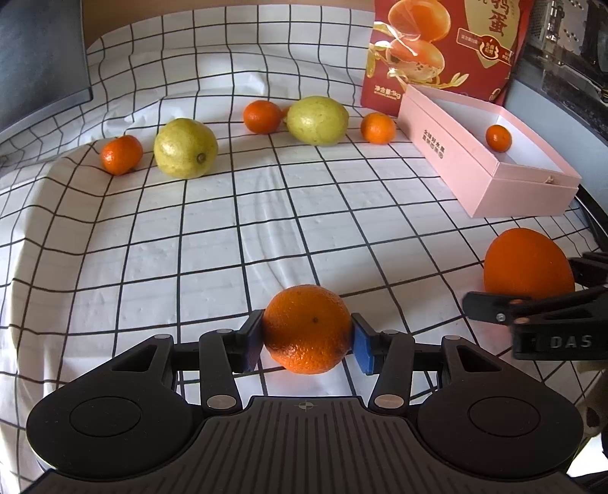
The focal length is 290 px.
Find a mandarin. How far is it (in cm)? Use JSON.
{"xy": [307, 326], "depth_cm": 12.1}
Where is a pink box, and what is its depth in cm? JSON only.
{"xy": [526, 181], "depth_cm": 21.3}
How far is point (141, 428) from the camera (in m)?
0.04
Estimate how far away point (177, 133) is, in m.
0.22
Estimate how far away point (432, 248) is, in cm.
21.6
